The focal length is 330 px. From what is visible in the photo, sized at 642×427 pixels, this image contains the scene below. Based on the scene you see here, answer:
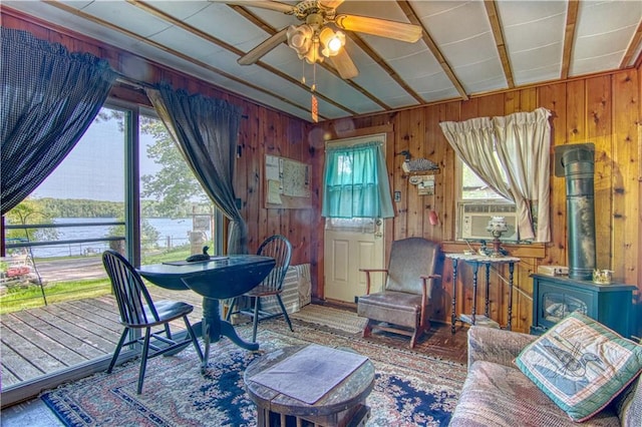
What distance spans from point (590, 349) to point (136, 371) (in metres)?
2.66

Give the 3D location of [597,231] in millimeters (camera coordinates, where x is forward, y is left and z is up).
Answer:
(2824, -2370, -151)

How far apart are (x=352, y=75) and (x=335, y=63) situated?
0.19 metres

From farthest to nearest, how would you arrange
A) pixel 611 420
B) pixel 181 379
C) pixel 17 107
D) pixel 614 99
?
pixel 614 99, pixel 181 379, pixel 17 107, pixel 611 420

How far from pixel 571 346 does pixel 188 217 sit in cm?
290

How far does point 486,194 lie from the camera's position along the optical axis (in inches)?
132

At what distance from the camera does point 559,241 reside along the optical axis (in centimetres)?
301

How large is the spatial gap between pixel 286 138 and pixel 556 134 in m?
2.81

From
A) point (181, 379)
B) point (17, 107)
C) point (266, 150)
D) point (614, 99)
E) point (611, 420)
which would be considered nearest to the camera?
point (611, 420)

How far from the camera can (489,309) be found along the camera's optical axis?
3.28m

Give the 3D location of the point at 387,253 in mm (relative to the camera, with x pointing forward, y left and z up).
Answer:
(3938, -797, -474)

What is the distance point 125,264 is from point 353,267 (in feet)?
9.05

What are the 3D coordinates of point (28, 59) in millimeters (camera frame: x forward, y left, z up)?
(1919, 1704, 897)

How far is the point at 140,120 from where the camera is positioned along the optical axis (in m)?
2.67

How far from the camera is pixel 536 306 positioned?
2.79m

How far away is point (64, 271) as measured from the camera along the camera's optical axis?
232cm

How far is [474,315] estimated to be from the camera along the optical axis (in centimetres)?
315

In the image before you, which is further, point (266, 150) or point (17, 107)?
point (266, 150)

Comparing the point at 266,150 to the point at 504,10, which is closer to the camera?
the point at 504,10

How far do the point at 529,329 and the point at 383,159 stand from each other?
7.51ft

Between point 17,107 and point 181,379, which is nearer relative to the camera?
point 17,107

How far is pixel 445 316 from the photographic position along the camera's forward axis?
11.6 feet

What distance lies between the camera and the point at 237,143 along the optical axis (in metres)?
3.38
